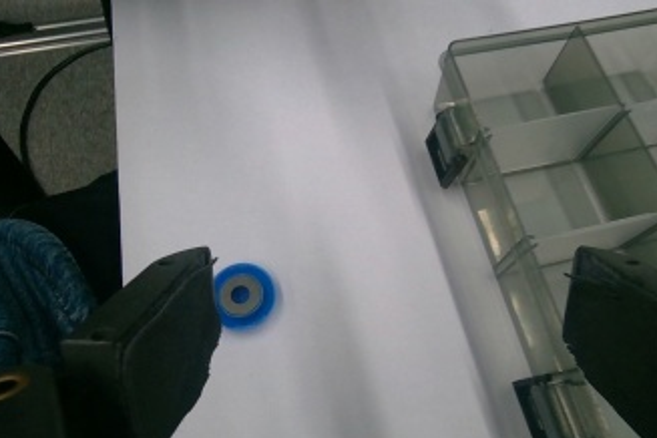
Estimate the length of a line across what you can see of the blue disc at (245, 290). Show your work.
Real size ~ 2.7 cm
Endpoints: (245, 264), (245, 328)
Size in pixels = 328 - 264 = 64 px
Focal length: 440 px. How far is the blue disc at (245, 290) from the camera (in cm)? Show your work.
Depth = focal length * real size / size in pixels = 440 * 2.7 / 64 = 18.6 cm
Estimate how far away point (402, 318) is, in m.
0.189
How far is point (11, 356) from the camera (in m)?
0.191
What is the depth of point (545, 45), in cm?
20.2
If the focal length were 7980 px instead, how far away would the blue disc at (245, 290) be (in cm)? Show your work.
Depth = focal length * real size / size in pixels = 7980 * 2.7 / 64 = 336.7 cm
